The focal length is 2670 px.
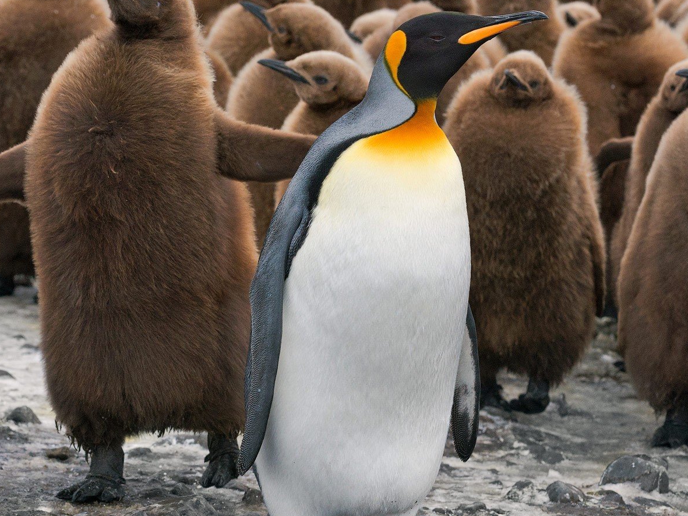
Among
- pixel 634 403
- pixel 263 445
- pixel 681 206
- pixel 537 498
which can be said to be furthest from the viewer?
pixel 634 403

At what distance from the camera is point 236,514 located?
7.10 m

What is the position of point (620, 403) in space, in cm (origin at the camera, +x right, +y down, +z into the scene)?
(112, 59, 1090)

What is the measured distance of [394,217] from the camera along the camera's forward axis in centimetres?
601

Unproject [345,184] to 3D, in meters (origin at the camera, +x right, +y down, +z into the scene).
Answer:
(0.00, -0.17, 6.08)

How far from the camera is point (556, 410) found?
1051 cm

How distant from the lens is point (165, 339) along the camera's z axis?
7043 millimetres

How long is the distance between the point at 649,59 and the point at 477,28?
7.15 meters

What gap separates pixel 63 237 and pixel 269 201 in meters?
4.14

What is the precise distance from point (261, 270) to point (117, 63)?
1.32m

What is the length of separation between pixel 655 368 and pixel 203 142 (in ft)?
8.96

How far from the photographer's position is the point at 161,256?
7.04 m

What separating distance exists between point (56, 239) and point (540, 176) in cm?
320

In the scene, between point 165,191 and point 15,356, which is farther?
point 15,356

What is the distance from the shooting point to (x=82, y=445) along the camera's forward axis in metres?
7.35

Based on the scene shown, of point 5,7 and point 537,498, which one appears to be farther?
point 5,7

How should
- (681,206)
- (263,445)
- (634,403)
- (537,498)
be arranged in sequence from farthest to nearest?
1. (634,403)
2. (681,206)
3. (537,498)
4. (263,445)

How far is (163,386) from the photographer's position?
277 inches

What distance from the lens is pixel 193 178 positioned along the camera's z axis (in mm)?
7169

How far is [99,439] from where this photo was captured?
7274 mm

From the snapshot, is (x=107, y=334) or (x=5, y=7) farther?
(x=5, y=7)

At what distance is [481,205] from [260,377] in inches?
162

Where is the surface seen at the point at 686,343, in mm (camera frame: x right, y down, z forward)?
(1179, 294, 9231)
